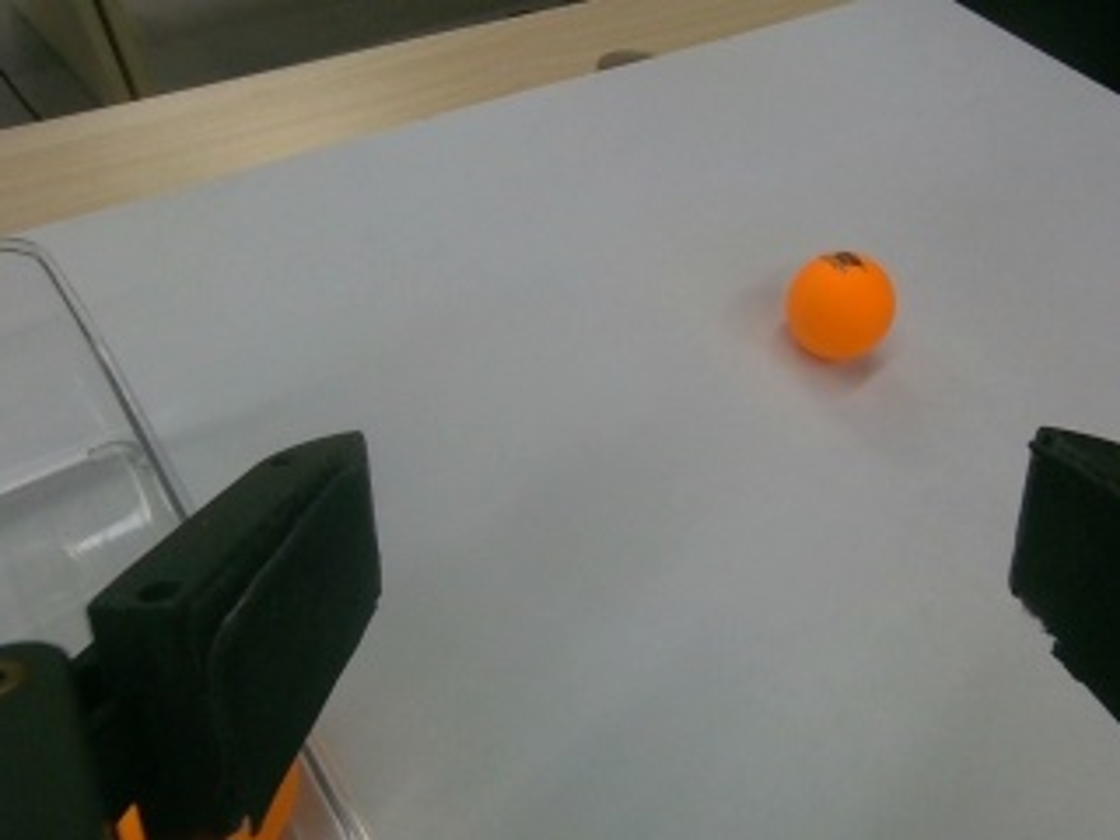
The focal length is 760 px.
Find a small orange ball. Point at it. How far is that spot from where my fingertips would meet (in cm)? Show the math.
Where the fingertips would meet: at (684, 470), depth ≈ 11.4 cm
Small orange ball: at (838, 302), depth ≈ 27.0 cm
Forward = object depth - fingertip depth = 27.0 - 11.4 = 15.6 cm
Right of the fingertips ≈ 6.8 cm
Down from the fingertips ≈ -4.9 cm
Distance = sqrt(forward^2 + right^2 + down^2) = sqrt(15.6^2 + 6.8^2 + (-4.9)^2) = 17.7 cm
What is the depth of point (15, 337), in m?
0.247
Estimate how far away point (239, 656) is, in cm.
6.6
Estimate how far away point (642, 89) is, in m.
0.397
